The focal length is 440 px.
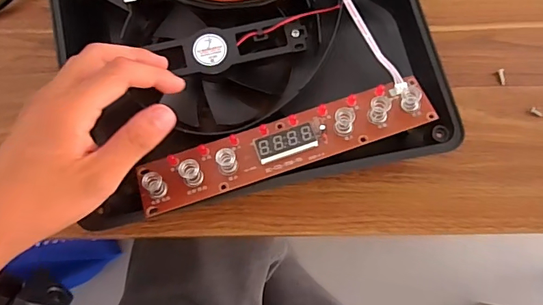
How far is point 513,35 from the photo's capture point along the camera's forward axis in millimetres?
384

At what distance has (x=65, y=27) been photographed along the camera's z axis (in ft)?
1.078

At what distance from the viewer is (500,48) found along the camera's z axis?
38.2 centimetres

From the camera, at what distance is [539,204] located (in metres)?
0.351

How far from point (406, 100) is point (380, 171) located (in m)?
0.071

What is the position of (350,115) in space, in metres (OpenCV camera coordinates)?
(0.053, -0.025, 0.296)

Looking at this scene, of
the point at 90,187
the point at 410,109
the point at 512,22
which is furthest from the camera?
the point at 512,22

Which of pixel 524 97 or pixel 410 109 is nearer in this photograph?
pixel 410 109

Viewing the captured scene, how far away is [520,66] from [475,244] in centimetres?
81.9

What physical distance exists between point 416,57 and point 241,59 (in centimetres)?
13.3

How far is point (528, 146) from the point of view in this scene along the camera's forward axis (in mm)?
364

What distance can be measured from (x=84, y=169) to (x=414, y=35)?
25.2 centimetres

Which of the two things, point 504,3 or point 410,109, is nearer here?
point 410,109

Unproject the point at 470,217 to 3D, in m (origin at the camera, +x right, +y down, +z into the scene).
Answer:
(0.157, 0.051, 0.346)

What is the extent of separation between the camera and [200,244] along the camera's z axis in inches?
16.13

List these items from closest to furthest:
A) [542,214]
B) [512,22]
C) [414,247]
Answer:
1. [542,214]
2. [512,22]
3. [414,247]

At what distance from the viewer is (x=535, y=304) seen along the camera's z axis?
107.9 centimetres

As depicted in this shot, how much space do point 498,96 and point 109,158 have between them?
1.037 ft

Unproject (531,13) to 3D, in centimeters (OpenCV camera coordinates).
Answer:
(22.9, -12.3, 38.9)

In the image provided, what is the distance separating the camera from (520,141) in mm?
365

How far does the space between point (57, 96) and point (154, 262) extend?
21.8cm

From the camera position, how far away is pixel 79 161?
24.7cm

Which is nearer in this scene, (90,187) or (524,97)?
(90,187)
